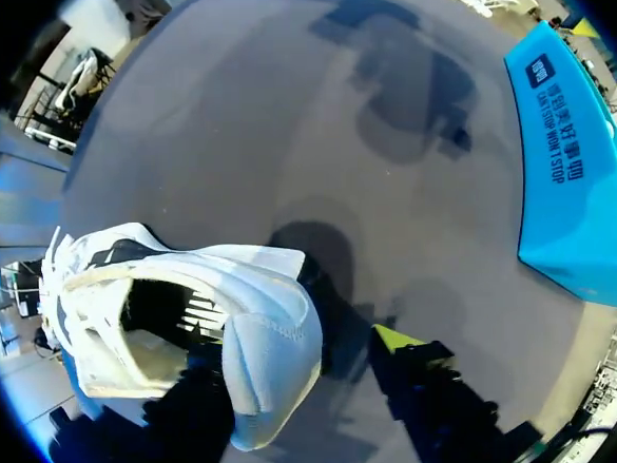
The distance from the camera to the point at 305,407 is 6.1 in.
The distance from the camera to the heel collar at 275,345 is 2.7 in.
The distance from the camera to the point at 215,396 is 2.1 in.
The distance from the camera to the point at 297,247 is 6.5 in.
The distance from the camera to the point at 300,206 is 6.6 in.
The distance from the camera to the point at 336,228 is 6.5 in.
